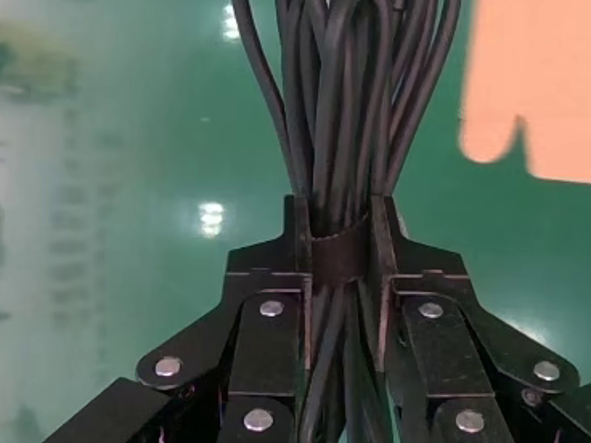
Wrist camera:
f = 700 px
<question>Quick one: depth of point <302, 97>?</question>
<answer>Approximately 160 mm.</answer>
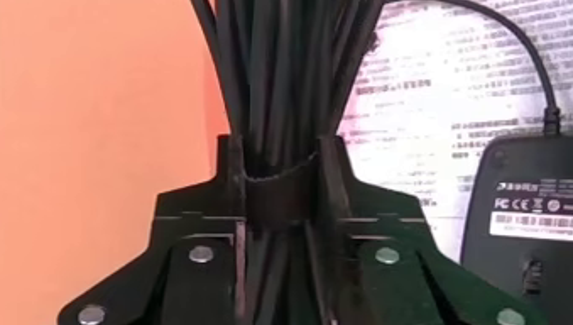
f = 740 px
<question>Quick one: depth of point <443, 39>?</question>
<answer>Approximately 282 mm.</answer>
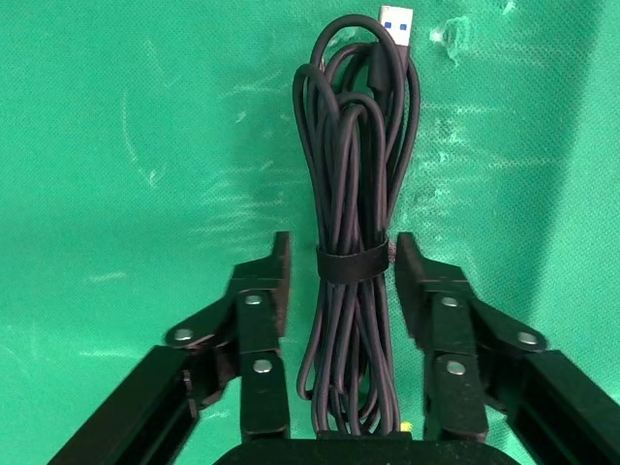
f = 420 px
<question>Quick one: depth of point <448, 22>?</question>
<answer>Approximately 155 mm.</answer>
